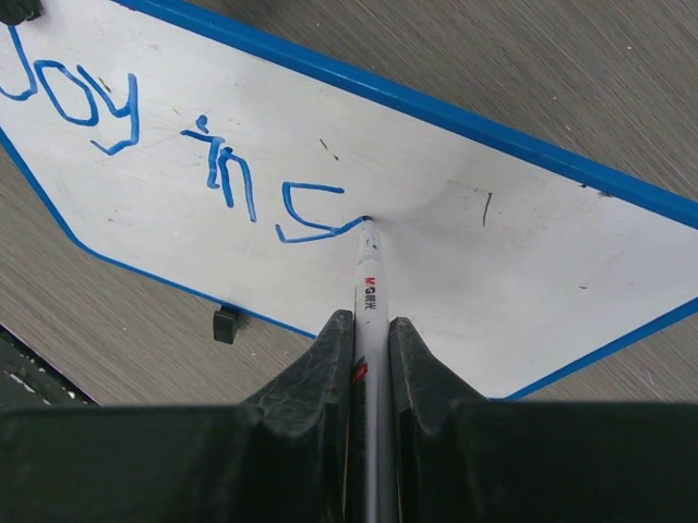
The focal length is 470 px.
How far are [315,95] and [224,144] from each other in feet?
0.165

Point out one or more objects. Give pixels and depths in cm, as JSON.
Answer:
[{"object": "marker", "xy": [369, 278], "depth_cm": 14.8}]

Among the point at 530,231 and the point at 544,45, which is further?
the point at 544,45

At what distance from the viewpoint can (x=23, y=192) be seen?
1.105ft

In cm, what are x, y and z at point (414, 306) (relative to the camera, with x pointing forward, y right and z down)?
(23.3, 3.3, 2.3)

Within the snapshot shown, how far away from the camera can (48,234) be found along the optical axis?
1.115 feet

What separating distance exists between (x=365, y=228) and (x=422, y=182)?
0.030m

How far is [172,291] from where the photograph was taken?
0.340m

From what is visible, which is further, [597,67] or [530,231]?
[597,67]

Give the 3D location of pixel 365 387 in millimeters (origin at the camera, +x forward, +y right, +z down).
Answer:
(109, 4, 29)

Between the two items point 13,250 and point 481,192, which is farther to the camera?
point 13,250

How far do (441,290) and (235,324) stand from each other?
0.158m

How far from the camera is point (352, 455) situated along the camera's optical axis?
3.80 inches

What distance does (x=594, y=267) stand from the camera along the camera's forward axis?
164 mm

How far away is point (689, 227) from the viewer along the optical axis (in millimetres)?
134

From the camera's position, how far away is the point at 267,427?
0.140ft

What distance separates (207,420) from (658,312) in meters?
0.187

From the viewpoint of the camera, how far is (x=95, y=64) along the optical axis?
165 mm
